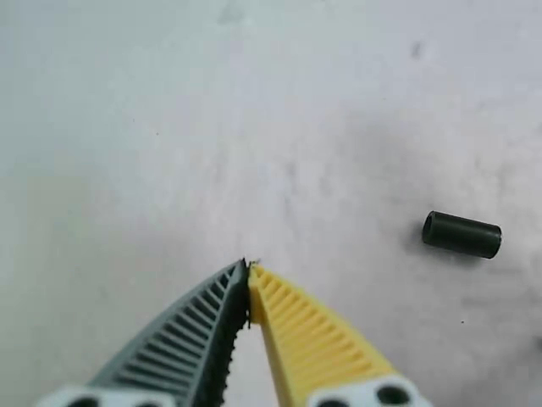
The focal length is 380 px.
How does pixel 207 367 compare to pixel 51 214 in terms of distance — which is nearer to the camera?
pixel 207 367

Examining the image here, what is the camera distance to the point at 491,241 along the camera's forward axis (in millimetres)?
203

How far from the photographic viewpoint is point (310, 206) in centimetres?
24.4

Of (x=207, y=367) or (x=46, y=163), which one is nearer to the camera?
(x=207, y=367)

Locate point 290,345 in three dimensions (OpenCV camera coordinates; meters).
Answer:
(0.004, 0.036, 0.098)

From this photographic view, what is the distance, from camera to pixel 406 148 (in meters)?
0.25

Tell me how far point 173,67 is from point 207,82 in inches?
1.37

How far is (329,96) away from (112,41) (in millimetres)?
190

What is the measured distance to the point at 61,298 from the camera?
23.2cm

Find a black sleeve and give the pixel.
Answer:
[461, 234]

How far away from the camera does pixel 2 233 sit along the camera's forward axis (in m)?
0.26

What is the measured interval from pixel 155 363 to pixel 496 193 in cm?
22.1

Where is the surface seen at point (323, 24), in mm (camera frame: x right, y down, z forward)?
(41, -144, 305)

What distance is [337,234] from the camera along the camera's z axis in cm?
23.3

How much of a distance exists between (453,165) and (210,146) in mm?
161

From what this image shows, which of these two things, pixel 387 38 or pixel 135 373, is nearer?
pixel 135 373

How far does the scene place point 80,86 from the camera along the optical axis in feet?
0.99

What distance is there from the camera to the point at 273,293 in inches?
4.75
